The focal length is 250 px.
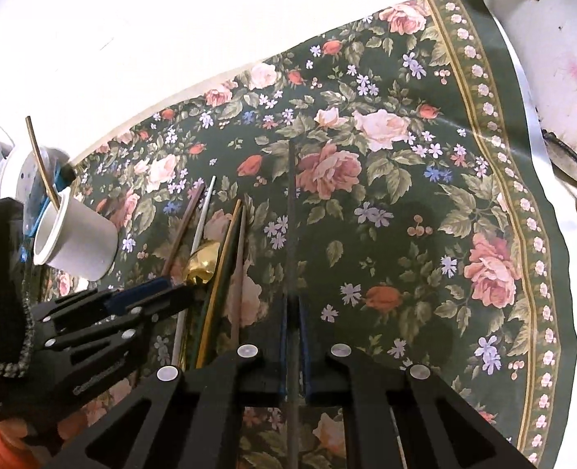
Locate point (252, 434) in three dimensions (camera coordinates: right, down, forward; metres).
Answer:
(-0.027, 0.147, 0.143)

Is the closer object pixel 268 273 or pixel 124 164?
pixel 268 273

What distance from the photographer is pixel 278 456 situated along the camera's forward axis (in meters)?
0.129

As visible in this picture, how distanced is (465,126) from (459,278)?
154mm

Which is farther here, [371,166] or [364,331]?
[371,166]

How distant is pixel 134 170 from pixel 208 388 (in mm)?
349

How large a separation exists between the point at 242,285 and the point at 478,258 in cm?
18.2

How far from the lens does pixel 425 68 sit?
0.175 metres

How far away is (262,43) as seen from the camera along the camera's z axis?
26.0 cm

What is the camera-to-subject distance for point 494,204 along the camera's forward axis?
0.155 m

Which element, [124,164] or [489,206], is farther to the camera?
[124,164]

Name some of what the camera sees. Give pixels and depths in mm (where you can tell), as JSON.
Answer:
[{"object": "white rice cooker", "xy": [554, 69]}, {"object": "gold handle", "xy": [40, 165]}, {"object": "floral tablecloth", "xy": [418, 213], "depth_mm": 172}, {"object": "white utensil cup", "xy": [79, 240], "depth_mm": 208}, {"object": "dark grey chopstick", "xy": [292, 222]}]

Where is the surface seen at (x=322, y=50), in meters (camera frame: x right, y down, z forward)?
(0.038, -0.206, 0.227)

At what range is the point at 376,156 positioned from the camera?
0.677ft

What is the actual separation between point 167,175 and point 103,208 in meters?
0.142

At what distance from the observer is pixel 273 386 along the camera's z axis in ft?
0.220

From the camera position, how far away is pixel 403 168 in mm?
194

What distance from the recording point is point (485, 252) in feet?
0.481
